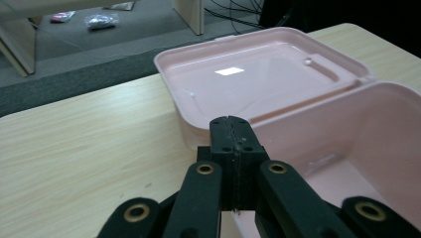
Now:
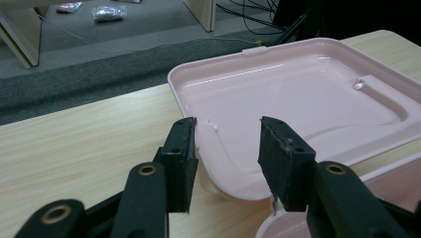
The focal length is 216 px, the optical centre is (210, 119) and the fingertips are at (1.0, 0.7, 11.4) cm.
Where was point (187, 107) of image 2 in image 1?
[172, 83]
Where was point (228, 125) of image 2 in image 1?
[204, 93]
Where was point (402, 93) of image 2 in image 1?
[338, 65]
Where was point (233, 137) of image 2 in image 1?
[206, 101]
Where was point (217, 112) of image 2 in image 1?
[195, 85]
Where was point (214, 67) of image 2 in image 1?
[193, 53]
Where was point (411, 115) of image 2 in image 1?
[342, 79]
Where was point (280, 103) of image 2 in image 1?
[245, 77]
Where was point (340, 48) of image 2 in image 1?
[295, 34]
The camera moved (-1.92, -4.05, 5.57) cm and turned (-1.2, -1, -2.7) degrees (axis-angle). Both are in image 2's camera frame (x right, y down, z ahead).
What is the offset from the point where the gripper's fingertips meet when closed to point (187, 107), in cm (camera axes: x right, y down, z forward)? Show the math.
Match in image 1: (172, 83)
Lens distortion: small
With the camera's turn undone = (172, 83) rotated by (1.2, 1, 2.7) degrees = (178, 77)
Shift in y = 77 − 107 = -30 px
Pixels from centre = 77 − 119 = -42 px
Depth = (focal length × move down − pixels from centre × move ahead) ÷ shift = (216 × (-4.05) − (-42) × 5.57) ÷ (-30) = (-874.8 − (-233.94)) ÷ (-30) = -640.86 ÷ (-30) = 21.4 cm
Right of the camera = (x − centre x) × depth ÷ focal length = (187 − 210) × 21.4 ÷ 216 = -2.3 cm
Down from the camera = (y − centre y) × depth ÷ focal length = (107 − 119) × 21.4 ÷ 216 = -1.2 cm
From the fingertips = (right, down, depth) − fingertips = (-2.3, -1.2, 21.4) − (1.0, 0.7, 11.4) = (-3.3, -1.9, 10.0) cm
Between the fingers? no
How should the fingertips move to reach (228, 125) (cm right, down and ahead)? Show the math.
Match in image 1: (204, 93)
Lens distortion: small
With the camera's turn undone = (204, 93) rotated by (1.2, 1, 2.7) degrees = (209, 88)
Shift in y = 88 − 125 = -37 px
Pixels from centre = 88 − 119 = -31 px
Depth = (focal length × move down − pixels from centre × move ahead) ÷ shift = (216 × (-4.05) − (-31) × 5.57) ÷ (-37) = (-874.8 − (-172.67)) ÷ (-37) = -702.13 ÷ (-37) = 19.0 cm
Right of the camera = (x − centre x) × depth ÷ focal length = (228 − 210) × 19.0 ÷ 216 = 1.6 cm
Down from the camera = (y − centre y) × depth ÷ focal length = (125 − 119) × 19.0 ÷ 216 = 0.5 cm
From the fingertips = (right, down, depth) − fingertips = (1.6, 0.5, 19.0) − (1.0, 0.7, 11.4) = (0.6, -0.2, 7.6) cm
Between the fingers? no
